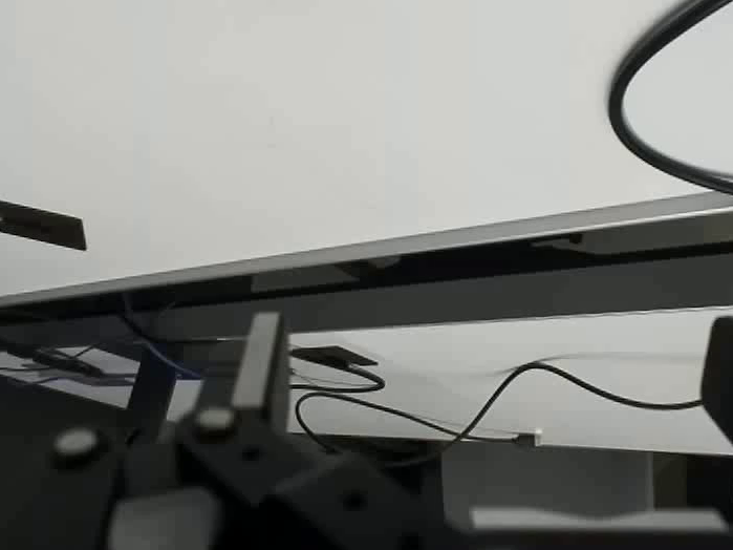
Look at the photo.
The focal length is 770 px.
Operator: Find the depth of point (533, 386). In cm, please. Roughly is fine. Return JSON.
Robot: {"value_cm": 93}
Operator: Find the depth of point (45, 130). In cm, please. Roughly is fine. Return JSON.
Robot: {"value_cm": 48}
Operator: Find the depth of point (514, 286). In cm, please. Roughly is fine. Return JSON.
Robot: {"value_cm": 68}
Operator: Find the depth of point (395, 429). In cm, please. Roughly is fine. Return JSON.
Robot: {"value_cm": 141}
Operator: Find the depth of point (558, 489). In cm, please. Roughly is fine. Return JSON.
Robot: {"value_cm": 163}
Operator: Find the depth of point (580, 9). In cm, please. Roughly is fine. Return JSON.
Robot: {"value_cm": 31}
